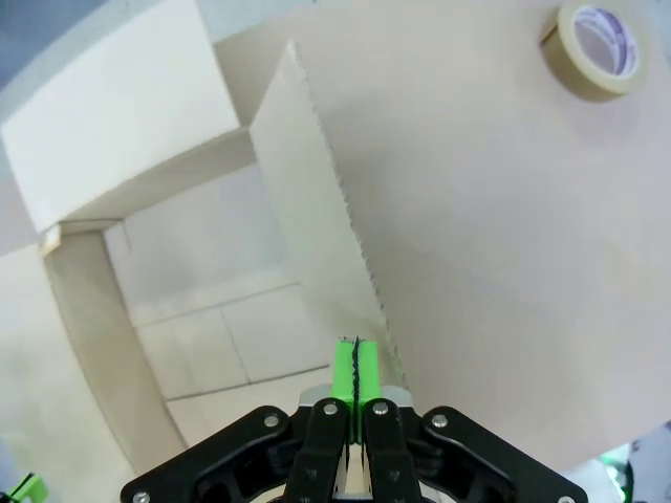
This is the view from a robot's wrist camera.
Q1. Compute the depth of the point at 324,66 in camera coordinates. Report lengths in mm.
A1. 341

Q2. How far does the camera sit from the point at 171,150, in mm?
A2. 257

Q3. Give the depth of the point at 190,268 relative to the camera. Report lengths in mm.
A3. 386

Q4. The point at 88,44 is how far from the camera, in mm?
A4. 1269

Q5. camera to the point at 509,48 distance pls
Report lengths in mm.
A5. 314

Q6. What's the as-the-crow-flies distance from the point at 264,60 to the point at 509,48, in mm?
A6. 249

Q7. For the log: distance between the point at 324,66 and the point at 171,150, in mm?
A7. 177

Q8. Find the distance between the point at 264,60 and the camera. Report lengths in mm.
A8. 347

